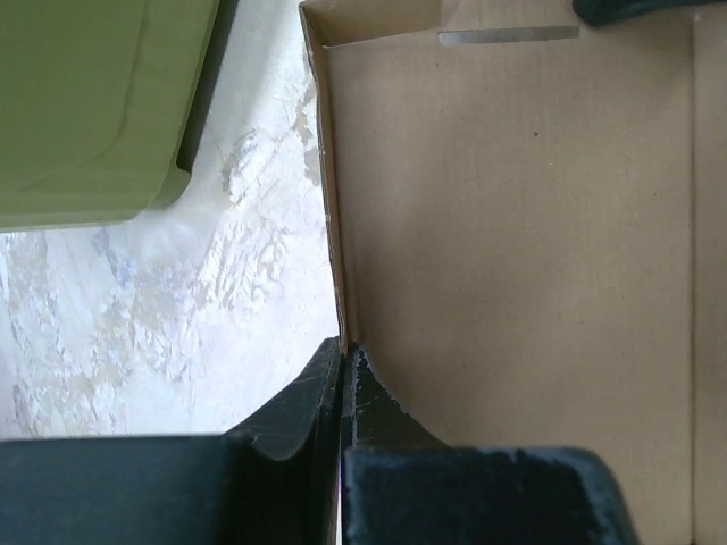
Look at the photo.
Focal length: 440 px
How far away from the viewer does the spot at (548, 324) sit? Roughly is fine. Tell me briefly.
Roughly 157 millimeters.
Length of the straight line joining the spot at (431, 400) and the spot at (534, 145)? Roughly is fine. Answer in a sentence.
I get 96 millimeters.
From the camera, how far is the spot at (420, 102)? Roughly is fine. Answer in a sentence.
The spot at (420, 102) sits about 152 millimeters away.
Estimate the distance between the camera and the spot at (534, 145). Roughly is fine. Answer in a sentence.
Its depth is about 151 millimeters.
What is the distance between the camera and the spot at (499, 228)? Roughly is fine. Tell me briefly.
Close to 154 millimeters.
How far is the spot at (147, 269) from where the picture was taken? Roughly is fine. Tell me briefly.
329 millimeters, roughly.
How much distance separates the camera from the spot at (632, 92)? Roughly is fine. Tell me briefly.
149 millimeters from the camera.
